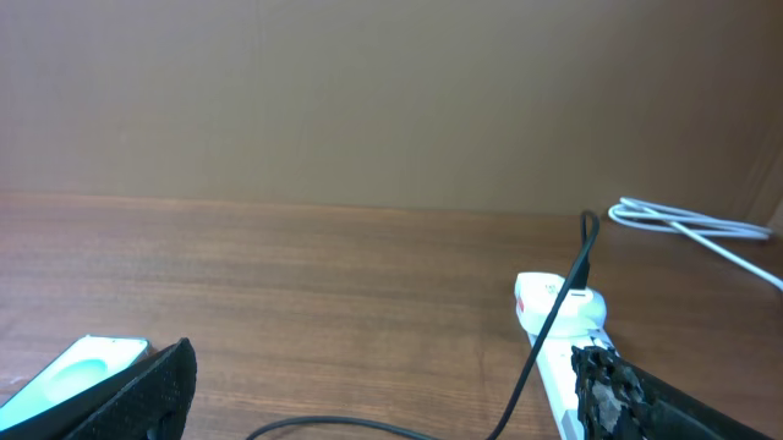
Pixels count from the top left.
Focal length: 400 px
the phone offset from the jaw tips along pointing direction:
0.182m
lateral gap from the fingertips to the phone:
0.246m left
